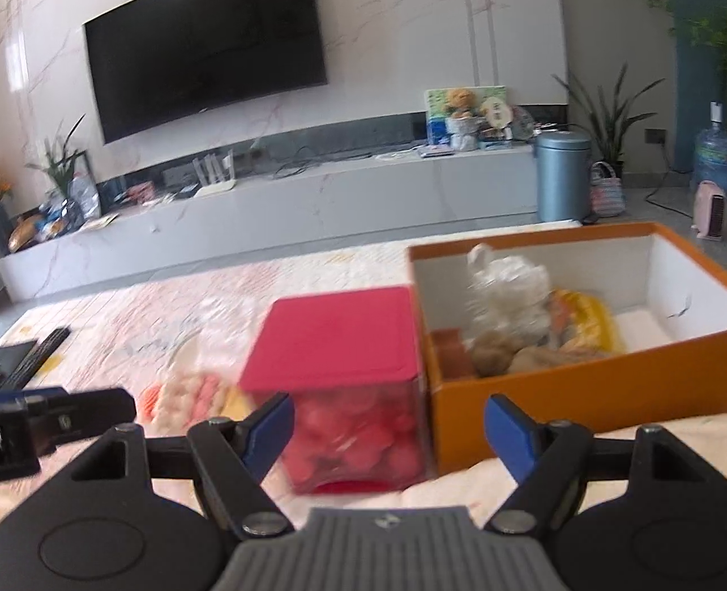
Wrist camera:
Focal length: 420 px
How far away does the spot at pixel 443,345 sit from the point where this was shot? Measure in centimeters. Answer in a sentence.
The depth of the spot at pixel 443,345 is 33.6 cm.

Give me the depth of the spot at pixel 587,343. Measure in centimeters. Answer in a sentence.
The distance between the camera and the spot at pixel 587,343 comes out to 34.7 cm.

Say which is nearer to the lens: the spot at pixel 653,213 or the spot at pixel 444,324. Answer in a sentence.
Of the spot at pixel 653,213 and the spot at pixel 444,324, the camera is closer to the spot at pixel 444,324.

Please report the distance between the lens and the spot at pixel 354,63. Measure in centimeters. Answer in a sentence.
The range from the camera to the spot at pixel 354,63 is 175.8 cm.

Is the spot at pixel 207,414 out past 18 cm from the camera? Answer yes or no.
yes

